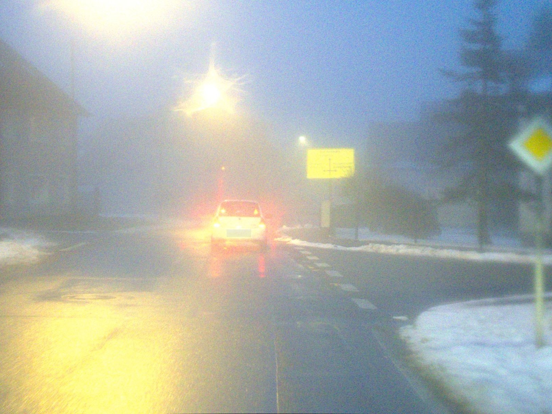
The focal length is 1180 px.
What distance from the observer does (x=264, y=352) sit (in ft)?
37.8

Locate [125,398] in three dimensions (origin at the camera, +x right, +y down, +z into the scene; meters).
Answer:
(-1.13, 1.42, 8.82)

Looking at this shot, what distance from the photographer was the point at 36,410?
27.2ft

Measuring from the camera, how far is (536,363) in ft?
33.6

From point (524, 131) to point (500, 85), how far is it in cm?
233

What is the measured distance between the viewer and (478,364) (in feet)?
34.0

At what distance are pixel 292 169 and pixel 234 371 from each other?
191 feet

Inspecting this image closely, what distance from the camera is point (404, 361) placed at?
443 inches

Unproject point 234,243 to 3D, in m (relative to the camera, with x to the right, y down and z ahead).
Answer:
(-1.15, 0.99, 32.65)

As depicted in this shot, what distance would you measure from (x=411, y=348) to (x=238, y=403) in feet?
13.4

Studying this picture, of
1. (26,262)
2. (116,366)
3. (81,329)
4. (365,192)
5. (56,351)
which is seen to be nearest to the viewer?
(116,366)

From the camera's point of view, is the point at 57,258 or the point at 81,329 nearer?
the point at 81,329

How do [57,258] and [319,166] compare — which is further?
[319,166]

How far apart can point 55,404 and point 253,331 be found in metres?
5.12

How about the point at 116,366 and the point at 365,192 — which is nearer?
the point at 116,366

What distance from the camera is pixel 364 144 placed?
6778cm

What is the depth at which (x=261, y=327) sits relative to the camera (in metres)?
13.7

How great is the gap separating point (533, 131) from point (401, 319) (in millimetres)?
5640

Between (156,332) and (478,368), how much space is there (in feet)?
13.6

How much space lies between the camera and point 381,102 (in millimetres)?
67580

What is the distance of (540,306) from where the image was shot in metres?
16.4

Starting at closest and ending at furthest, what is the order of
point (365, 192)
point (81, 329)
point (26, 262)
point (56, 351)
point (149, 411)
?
point (149, 411) → point (56, 351) → point (81, 329) → point (26, 262) → point (365, 192)

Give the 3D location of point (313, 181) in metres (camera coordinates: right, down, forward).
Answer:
(2.13, -1.46, 68.29)
